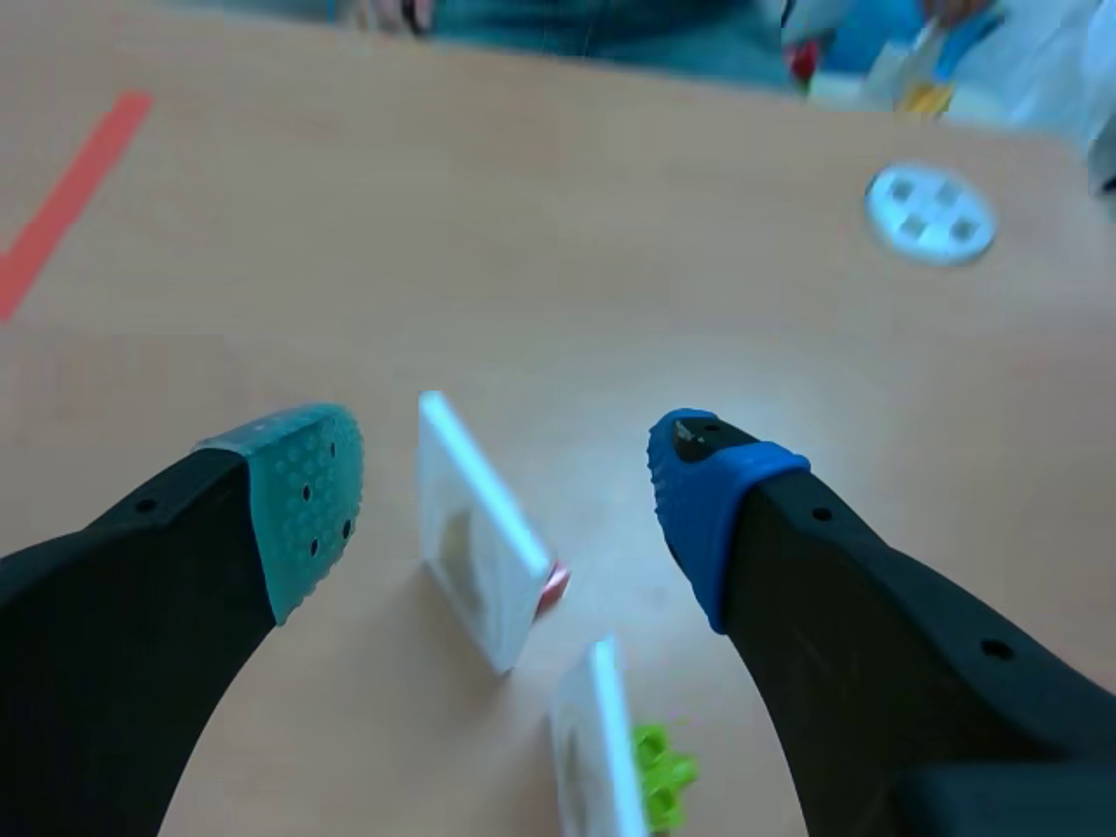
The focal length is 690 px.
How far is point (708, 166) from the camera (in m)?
0.423
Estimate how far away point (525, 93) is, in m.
0.441
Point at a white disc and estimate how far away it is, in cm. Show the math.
Position in the image: (928, 213)
Edges: (866, 193), (993, 235)
Apparent size = √((993 - 866)² + (235 - 193)²) = 134 px
Actual size ≈ 8.1 cm
Distance from the camera = focal length · actual size / apparent size = 690 · 8.1 / 134 = 41.7 cm
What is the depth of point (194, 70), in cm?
41.9
